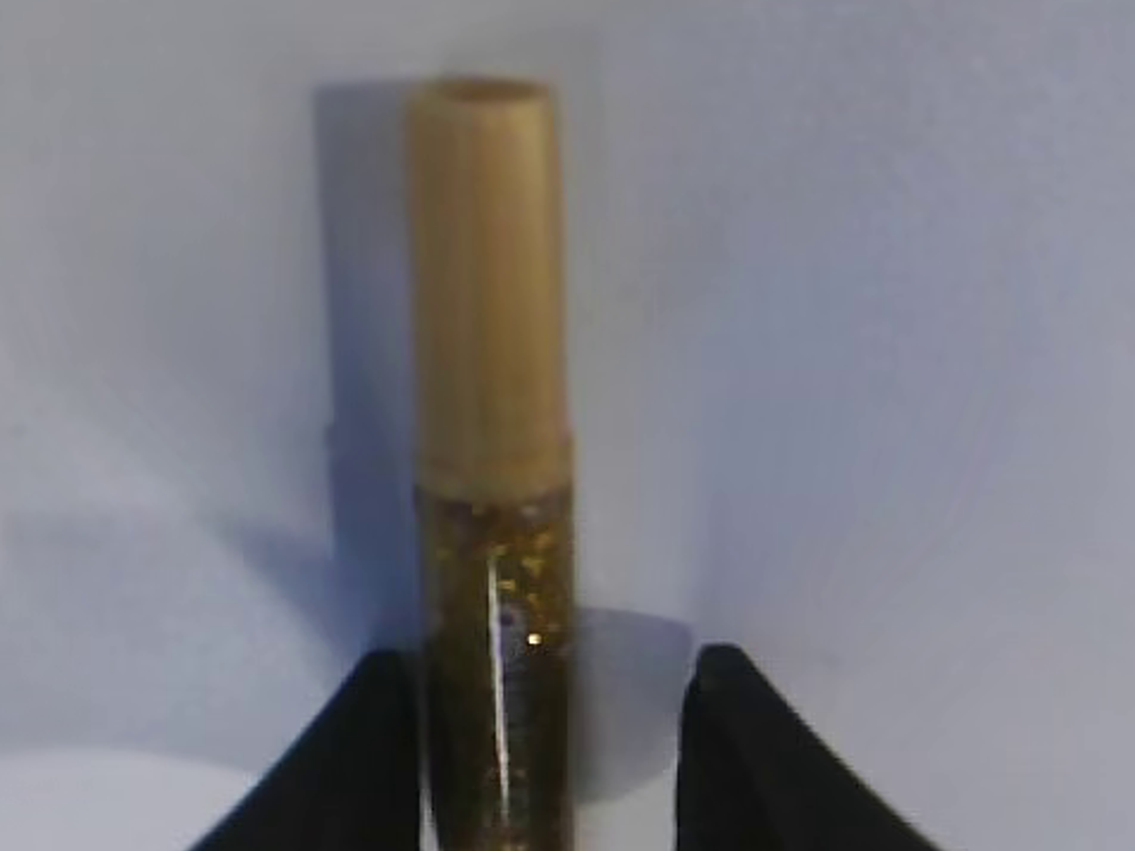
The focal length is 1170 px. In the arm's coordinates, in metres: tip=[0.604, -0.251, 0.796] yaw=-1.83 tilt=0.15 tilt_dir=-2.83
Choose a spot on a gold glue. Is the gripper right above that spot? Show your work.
Gold glue: pixel (487, 508)
Where the gripper would land: (542, 684)
Error right in the image ≈ -0.005 m
Error up in the image ≈ 0.027 m
Image right, in the arm's axes = (cos(yaw), sin(yaw)) = (cos(-1.83), sin(-1.83)) = (-0.256, -0.967)
Image up, in the arm's axes = (-sin(yaw), cos(yaw)) = (0.967, -0.256)
Move = error right · image right + error up · image up = -0.005 · (-0.256, -0.967) + 0.027 · (0.967, -0.256) = (0.027, -0.002) m
Goal = tip + move = (0.604, -0.251) + (0.027, -0.002) = (0.631, -0.253) m
Distance to move = √(0.027² + (-0.002)²) = 0.027 m
Lined up (within 0.02 m)? 0.027 ≥ 0.02, so no
